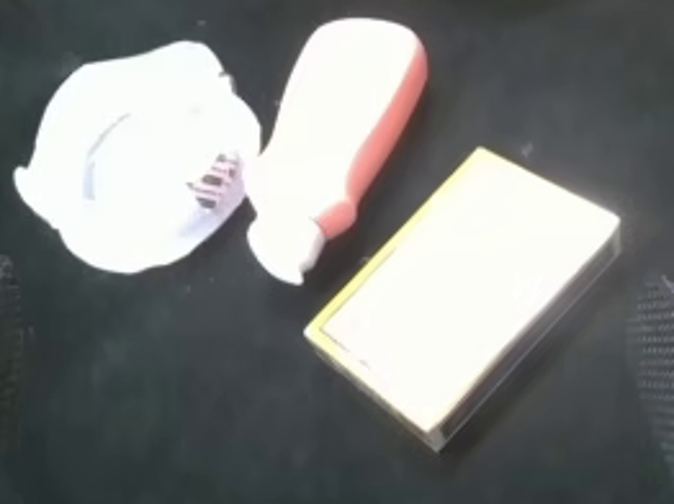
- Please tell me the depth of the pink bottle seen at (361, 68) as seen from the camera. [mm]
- It's about 333 mm away.
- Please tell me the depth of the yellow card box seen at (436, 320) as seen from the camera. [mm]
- It's about 281 mm away.
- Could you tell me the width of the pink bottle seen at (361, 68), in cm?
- My estimate is 4.5 cm.
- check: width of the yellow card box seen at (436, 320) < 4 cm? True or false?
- False.
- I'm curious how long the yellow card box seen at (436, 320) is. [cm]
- around 9.5 cm
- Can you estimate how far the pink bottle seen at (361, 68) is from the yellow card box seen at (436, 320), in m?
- Somewhere around 0.115 m.
